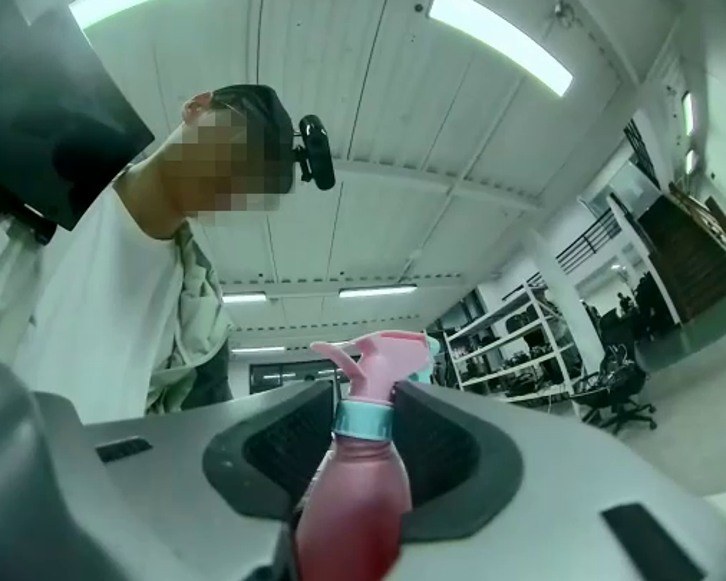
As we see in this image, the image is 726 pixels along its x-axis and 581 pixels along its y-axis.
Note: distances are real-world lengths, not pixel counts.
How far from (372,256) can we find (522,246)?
2372 millimetres

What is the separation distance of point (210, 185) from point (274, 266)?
2819 millimetres

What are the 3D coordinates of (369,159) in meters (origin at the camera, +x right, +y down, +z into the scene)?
(0.059, -1.163, 1.746)

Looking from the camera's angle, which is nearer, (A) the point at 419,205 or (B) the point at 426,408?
(B) the point at 426,408

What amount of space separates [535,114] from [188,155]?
268.8 cm

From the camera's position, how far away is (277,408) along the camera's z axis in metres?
0.068

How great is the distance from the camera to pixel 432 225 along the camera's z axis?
262.7 cm

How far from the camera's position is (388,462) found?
9.1 centimetres

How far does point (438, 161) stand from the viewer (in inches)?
72.17

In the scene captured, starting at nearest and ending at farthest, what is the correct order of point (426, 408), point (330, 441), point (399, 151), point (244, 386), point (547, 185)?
1. point (426, 408)
2. point (330, 441)
3. point (399, 151)
4. point (547, 185)
5. point (244, 386)

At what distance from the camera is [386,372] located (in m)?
0.104

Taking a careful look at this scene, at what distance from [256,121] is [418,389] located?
323mm

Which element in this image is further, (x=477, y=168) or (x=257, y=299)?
(x=257, y=299)

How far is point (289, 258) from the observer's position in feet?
9.097

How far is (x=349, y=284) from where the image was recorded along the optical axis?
3.529 m

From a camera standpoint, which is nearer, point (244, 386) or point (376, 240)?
point (376, 240)

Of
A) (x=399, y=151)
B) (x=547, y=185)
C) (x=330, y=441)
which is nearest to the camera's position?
(x=330, y=441)

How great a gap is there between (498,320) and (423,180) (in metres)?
2.806

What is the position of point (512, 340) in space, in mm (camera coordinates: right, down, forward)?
(2297, 795, 2933)

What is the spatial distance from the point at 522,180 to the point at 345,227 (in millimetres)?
2289

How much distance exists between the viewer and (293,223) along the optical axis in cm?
224.7

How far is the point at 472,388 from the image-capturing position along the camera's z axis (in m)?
3.890

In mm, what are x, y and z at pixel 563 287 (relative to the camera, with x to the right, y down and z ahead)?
(2666, -3, 2296)
